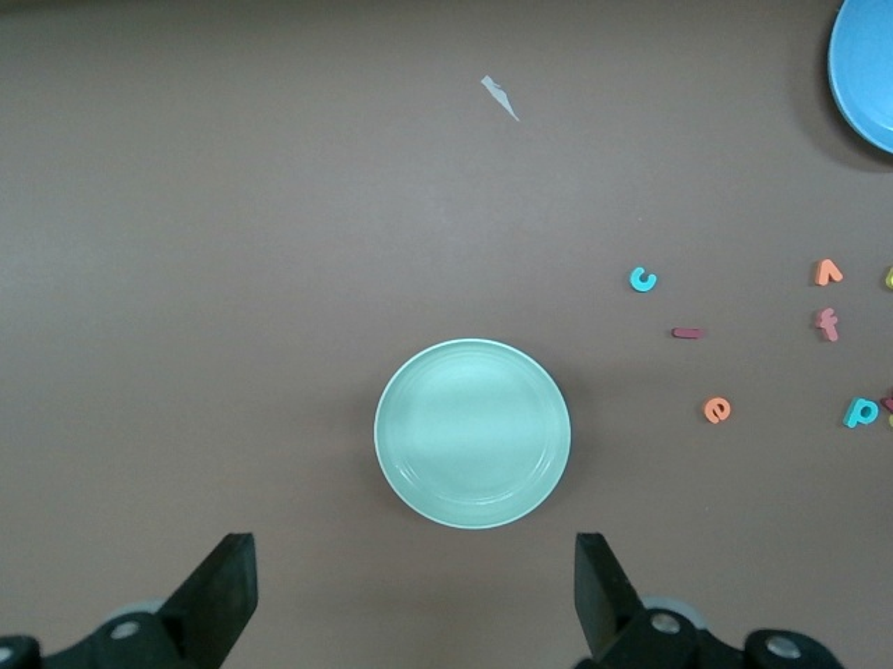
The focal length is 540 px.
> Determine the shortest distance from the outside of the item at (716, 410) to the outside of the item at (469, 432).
Approx. 0.139 m.
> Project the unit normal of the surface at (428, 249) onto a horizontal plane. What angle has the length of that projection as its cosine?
Approx. 90°.
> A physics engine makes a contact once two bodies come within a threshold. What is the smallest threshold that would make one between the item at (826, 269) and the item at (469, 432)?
Approx. 0.274 m.
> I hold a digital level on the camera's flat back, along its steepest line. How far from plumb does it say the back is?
Approx. 84°.
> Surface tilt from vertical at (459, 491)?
Approx. 74°.
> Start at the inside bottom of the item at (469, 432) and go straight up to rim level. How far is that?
Approx. 0.019 m.
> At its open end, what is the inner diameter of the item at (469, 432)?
Approx. 0.185 m.
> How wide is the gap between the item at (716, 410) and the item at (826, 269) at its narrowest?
Approx. 0.143 m.
